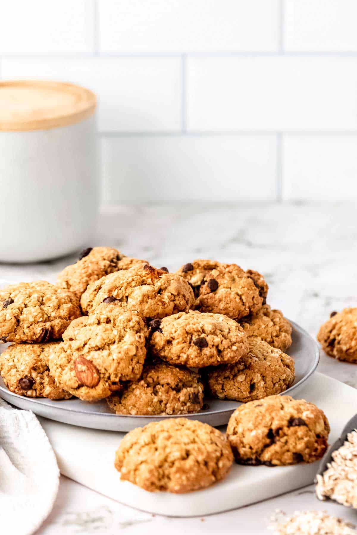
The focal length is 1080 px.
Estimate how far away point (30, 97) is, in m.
0.84
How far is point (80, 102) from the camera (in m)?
0.84
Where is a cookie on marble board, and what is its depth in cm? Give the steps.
Location: (173, 456)
Edges: (115, 458), (231, 454)
Size in pixels = √((231 − 115)² + (458 − 454)²) = 116 px
Real size ≈ 6.3 cm
Distance = focal length × real size / size in pixels = 1080 × 6.3 / 116 = 58.7 cm
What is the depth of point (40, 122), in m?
0.81
